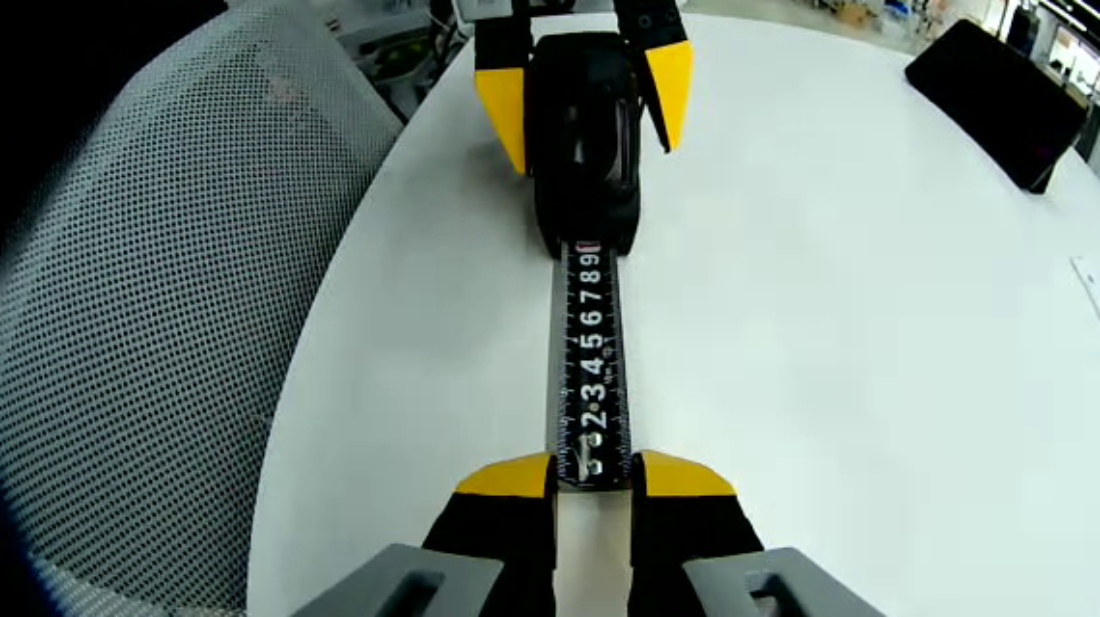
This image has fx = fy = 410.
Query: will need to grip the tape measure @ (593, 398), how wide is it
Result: 0.9 inches wide.
